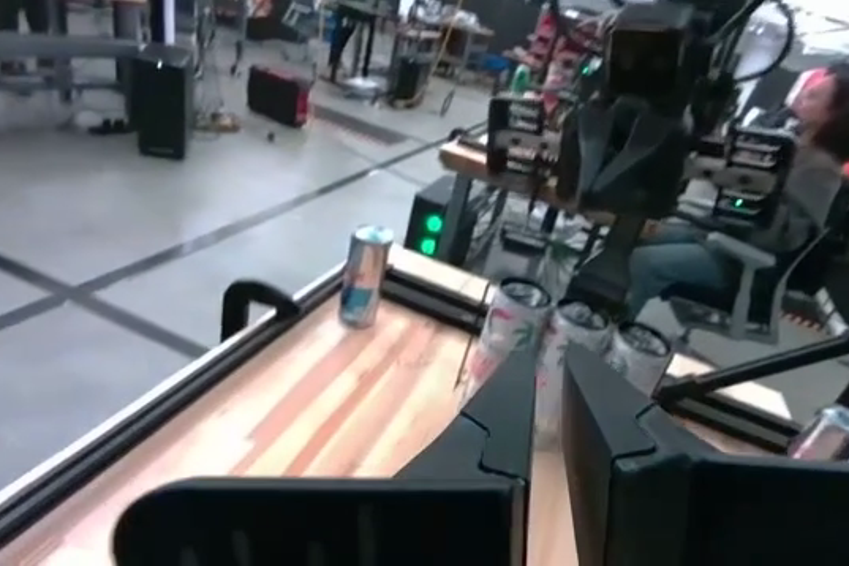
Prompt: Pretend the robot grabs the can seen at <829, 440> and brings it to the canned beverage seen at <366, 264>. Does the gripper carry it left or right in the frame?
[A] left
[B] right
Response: [A]

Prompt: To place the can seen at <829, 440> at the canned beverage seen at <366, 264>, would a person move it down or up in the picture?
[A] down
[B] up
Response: [B]

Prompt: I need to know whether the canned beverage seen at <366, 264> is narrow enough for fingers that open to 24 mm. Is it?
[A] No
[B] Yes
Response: [A]

